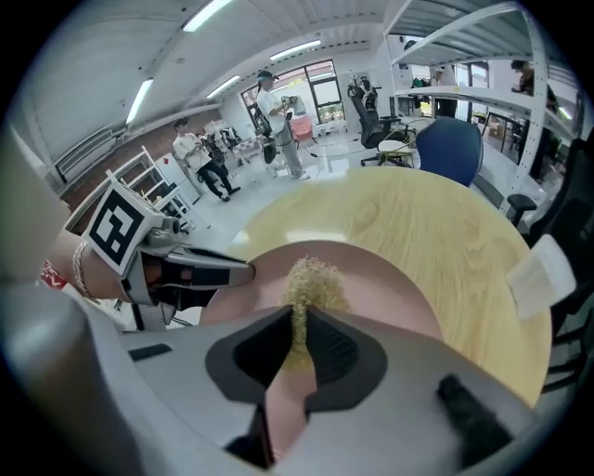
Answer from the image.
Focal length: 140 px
how far is the coarse yellowish sponge @ (311, 280) from the point at (200, 211) in real life
Answer in m. 3.66
Identify whichever of the point at (230, 166) and the coarse yellowish sponge @ (311, 280) lies farther from the camera. point at (230, 166)
Say whether the point at (342, 163) is located less than 1 m from the camera that shot this. No
whats closer to the camera the point at (266, 187) or the point at (185, 261) point at (185, 261)
If I'm looking through this camera, how far away is the point at (295, 182)? Answer in m. 2.22
